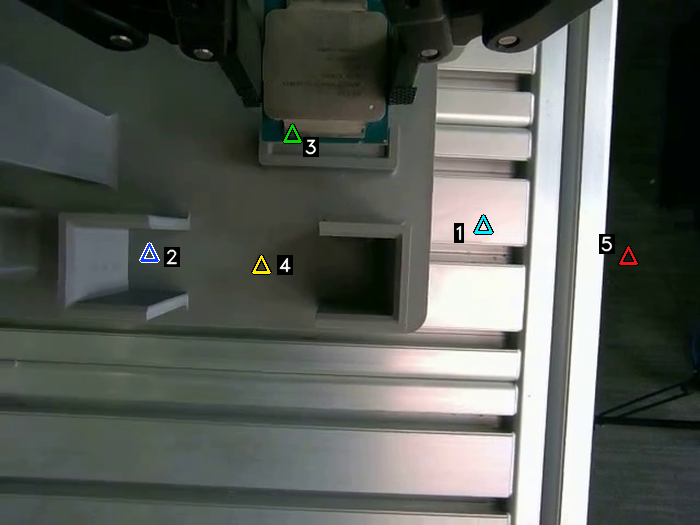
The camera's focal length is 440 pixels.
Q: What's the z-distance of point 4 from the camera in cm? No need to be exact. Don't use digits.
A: Nineteen centimetres
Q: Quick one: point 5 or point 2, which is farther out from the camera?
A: Point 5
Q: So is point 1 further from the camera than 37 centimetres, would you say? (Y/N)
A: N
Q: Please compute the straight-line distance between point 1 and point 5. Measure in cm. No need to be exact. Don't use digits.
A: One hundred six centimetres
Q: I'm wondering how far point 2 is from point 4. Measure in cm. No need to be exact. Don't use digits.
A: Five centimetres
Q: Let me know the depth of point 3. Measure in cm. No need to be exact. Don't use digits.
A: Sixteen centimetres
